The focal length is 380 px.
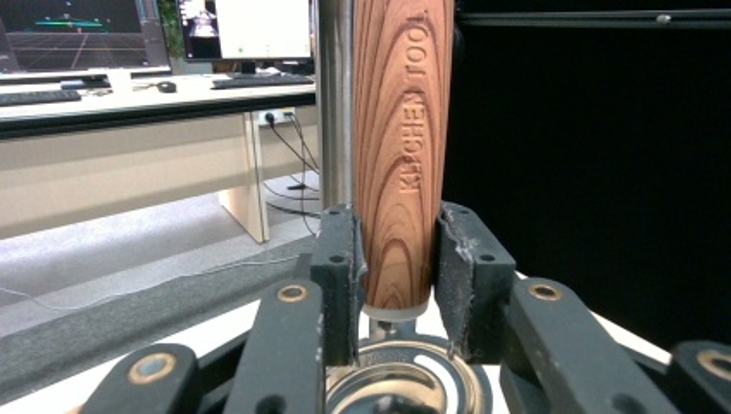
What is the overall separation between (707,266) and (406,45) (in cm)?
98.4

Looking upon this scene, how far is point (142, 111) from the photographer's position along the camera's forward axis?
951 millimetres

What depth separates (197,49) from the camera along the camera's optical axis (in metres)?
1.582

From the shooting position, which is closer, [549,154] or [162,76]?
[549,154]

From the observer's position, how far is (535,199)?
1021mm

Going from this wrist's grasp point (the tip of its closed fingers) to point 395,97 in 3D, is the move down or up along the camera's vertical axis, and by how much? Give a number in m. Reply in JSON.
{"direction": "up", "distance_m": 0.033}

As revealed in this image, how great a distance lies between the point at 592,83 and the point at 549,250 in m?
0.439

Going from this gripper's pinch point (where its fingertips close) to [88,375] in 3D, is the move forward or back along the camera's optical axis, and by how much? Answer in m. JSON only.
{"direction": "forward", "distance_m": 0.297}

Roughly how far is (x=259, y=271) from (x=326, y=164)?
154.5 cm

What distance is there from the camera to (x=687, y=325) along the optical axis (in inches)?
31.95

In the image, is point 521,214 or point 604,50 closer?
point 604,50

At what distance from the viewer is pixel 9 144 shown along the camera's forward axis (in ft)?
3.665

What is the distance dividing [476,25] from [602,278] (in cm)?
75.6

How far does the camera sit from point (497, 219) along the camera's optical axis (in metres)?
1.132

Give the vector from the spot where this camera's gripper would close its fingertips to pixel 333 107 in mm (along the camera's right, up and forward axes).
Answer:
(-23, 49, 42)

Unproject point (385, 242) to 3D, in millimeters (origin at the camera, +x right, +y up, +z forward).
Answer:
(5, -9, 99)

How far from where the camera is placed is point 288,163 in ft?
5.449

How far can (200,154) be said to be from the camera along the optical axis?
56.88 inches

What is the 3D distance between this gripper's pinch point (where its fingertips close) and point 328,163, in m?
0.063

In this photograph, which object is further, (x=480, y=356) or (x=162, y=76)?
(x=162, y=76)

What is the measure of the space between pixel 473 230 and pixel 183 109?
1045 mm

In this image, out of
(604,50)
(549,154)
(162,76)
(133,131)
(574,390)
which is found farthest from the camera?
(162,76)

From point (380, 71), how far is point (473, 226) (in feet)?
0.145

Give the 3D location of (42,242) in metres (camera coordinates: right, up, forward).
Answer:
(-1.514, -0.164, 1.737)

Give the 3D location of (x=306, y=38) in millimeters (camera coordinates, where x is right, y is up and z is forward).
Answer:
(-289, 816, 1806)

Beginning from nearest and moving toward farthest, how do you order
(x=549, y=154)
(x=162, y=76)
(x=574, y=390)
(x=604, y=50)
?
(x=574, y=390) < (x=604, y=50) < (x=549, y=154) < (x=162, y=76)

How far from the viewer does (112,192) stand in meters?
1.322
